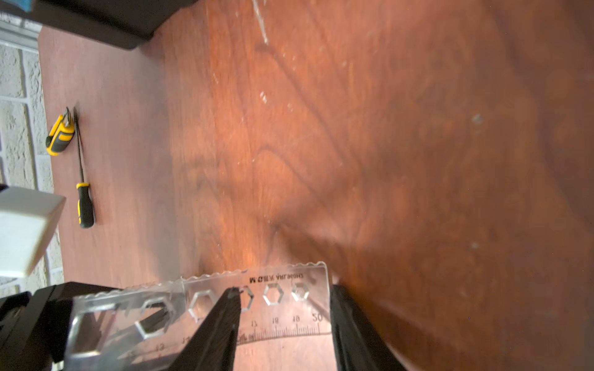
Prompt: How big is the depth gap between the yellow-black utility knife at (60, 135) and pixel (381, 51)? Measure in cm. Number only.
Response: 23.4

Prompt: Which of pixel (426, 74) and the screwdriver at (85, 205) is at the greater distance from the camera?
Response: screwdriver at (85, 205)

Prompt: Please determine how far apart pixel (417, 276) and the yellow-black utility knife at (60, 135) are. Measure in cm. Number only.
Response: 46.7

Prompt: is pixel (417, 276) nearer to camera compared to pixel (264, 21)
(Y/N)
Response: Y

Prompt: Which of the two, pixel (270, 113) or pixel (191, 136), is further from the camera?
Response: pixel (191, 136)

Prompt: How far is pixel (264, 21) located from the screwdriver at (85, 205)? Measure in cm. Number only.
Response: 34.5

Prompt: Report the depth value at pixel (105, 187). Measure in cm. Number only.
Response: 26.1

